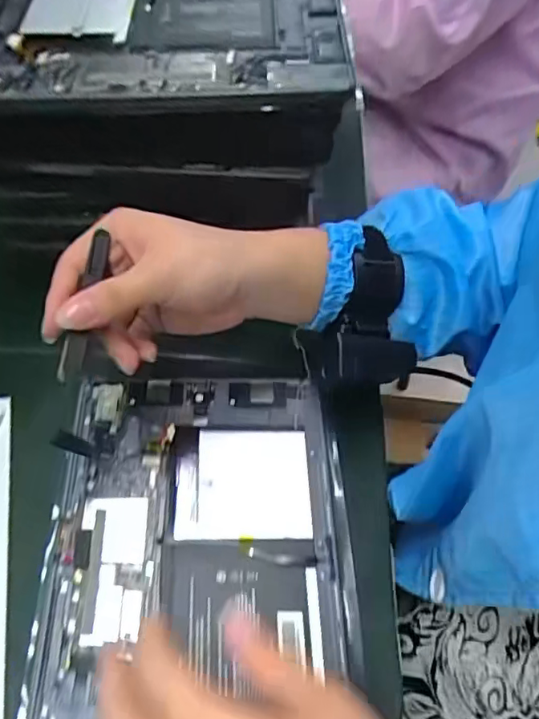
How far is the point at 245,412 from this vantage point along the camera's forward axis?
1.270 ft

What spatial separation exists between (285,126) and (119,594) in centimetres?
29.2

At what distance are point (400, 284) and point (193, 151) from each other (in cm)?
15.7

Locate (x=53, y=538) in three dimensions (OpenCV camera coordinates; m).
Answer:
(-0.129, 0.106, 0.322)

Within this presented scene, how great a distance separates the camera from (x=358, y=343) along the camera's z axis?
372mm

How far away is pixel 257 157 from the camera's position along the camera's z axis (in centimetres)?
38.7

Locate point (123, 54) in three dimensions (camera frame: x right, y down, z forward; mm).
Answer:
(-91, -188, 365)

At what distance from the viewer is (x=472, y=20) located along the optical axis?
2.125 ft

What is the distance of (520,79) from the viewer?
2.608 ft

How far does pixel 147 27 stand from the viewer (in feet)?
1.25

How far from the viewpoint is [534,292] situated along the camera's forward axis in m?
0.30

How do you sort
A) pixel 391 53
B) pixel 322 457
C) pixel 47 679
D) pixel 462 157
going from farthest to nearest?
pixel 462 157 → pixel 391 53 → pixel 322 457 → pixel 47 679

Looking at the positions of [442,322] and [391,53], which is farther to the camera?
[391,53]

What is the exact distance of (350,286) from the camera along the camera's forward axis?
360 mm

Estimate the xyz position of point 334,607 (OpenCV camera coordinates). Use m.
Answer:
(0.037, 0.142, 0.317)

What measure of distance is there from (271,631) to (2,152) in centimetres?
34.6

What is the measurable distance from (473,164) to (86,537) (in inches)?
31.63

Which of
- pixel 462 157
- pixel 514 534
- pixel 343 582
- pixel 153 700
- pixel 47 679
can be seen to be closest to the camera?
pixel 153 700

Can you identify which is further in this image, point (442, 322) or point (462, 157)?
point (462, 157)

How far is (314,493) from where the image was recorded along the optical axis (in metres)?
0.35

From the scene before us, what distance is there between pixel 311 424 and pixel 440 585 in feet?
0.41

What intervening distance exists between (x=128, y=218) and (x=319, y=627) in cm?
25.4

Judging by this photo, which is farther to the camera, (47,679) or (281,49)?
(281,49)
